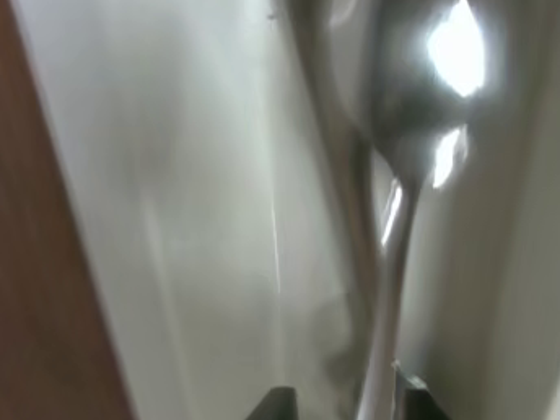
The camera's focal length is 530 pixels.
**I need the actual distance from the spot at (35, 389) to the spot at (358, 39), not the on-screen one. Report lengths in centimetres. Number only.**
25.5

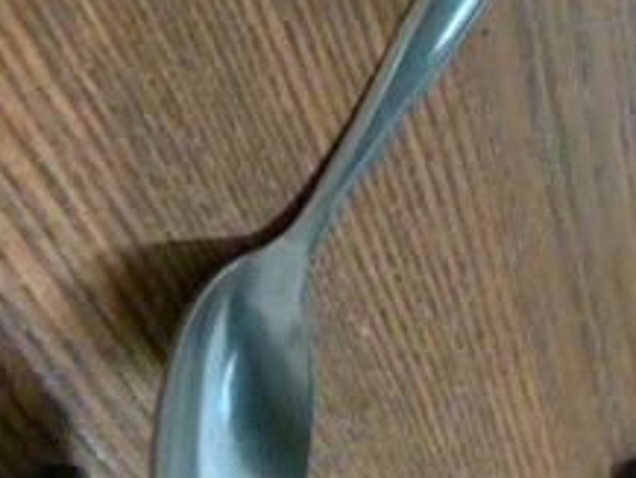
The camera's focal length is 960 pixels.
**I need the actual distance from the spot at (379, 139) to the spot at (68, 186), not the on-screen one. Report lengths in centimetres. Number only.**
4.0

